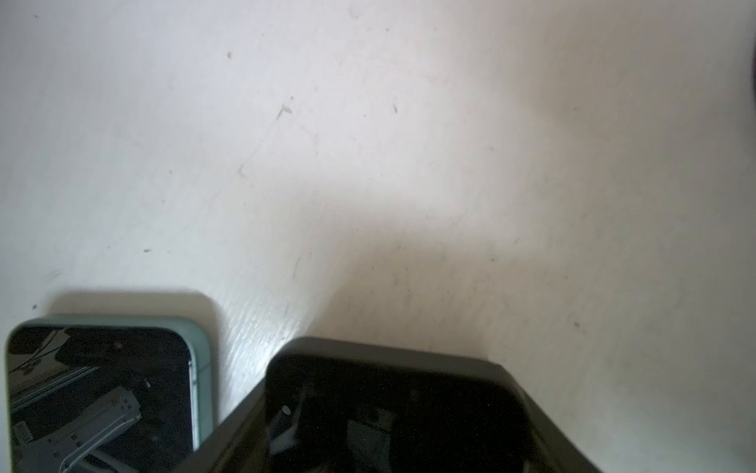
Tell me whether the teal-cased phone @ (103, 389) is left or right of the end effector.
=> left
